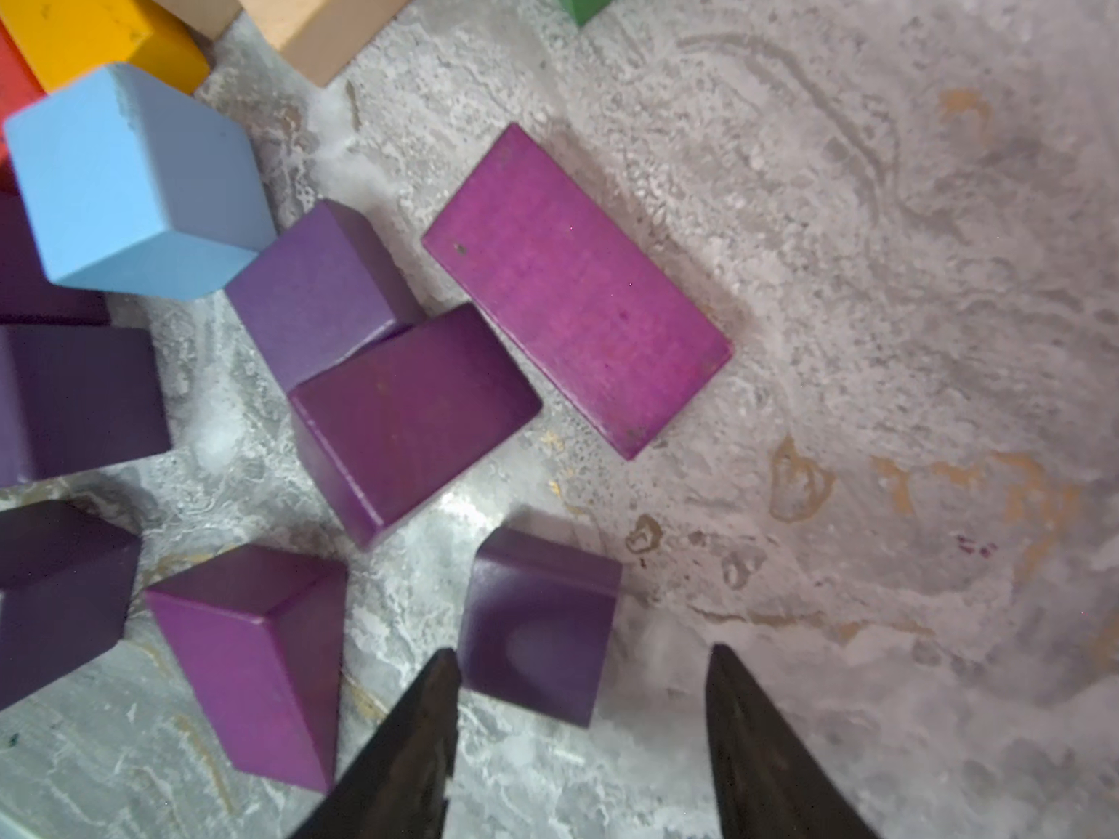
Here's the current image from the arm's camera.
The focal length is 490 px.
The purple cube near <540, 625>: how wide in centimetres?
3.1
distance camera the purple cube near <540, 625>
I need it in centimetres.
10.0
